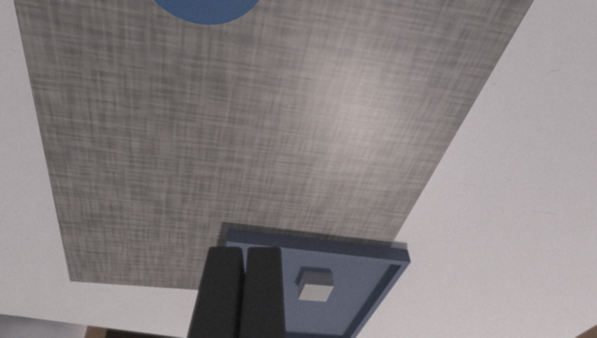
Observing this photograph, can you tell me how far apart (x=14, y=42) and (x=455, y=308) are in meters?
0.429

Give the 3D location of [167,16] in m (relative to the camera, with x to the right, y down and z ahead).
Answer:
(-0.066, -0.077, 0.250)

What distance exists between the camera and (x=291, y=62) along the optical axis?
0.897ft

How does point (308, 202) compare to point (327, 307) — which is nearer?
point (308, 202)

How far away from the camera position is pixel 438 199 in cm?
36.5

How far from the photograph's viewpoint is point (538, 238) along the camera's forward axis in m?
0.407

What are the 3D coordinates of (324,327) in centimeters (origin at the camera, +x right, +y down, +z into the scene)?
(2.6, 15.7, 49.2)

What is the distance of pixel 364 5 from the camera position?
252 millimetres

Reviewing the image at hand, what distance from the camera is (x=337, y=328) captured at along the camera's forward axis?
0.495 meters

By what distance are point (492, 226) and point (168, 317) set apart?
0.997ft

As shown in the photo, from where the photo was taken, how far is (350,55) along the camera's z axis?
0.892ft

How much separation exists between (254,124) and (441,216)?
0.169 meters

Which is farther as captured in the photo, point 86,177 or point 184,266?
point 184,266

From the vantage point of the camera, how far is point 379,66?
0.913 feet

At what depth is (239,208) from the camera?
360 mm

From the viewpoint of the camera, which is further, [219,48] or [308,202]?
[308,202]

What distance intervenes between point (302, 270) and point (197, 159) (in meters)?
0.149
